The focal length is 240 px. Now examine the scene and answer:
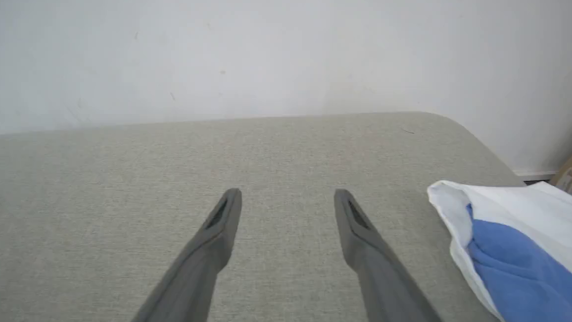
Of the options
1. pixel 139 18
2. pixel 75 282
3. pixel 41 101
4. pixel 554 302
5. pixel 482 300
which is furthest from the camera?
pixel 41 101

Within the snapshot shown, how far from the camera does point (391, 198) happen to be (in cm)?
26.4

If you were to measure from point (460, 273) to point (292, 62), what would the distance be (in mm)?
464

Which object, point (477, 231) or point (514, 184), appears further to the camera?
point (514, 184)

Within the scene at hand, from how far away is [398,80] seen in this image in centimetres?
53.5

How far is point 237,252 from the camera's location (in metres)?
0.216

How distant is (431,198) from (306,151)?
0.541 ft

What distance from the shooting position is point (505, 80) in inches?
20.94

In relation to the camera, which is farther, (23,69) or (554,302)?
(23,69)

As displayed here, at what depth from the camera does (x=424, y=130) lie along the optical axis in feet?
1.276

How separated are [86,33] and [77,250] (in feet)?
1.592

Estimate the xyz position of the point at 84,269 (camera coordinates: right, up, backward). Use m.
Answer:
(-0.183, -0.098, -0.211)

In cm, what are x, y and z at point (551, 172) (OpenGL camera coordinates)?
(78.6, -3.0, -67.4)

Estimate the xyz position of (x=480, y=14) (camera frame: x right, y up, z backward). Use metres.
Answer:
(0.371, 0.279, -0.468)

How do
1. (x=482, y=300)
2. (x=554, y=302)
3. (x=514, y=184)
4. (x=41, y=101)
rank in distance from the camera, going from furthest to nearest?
(x=41, y=101) > (x=514, y=184) > (x=482, y=300) > (x=554, y=302)

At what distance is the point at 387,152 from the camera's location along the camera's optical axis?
1.097 feet

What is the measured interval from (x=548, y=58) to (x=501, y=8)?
17.3 centimetres

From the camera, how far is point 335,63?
1.710 feet

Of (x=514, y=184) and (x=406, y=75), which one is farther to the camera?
(x=406, y=75)

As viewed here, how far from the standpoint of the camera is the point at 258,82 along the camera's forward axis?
1.795 feet

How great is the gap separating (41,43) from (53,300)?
1.906ft

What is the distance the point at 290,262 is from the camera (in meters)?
0.207

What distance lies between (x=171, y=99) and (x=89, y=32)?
192 millimetres
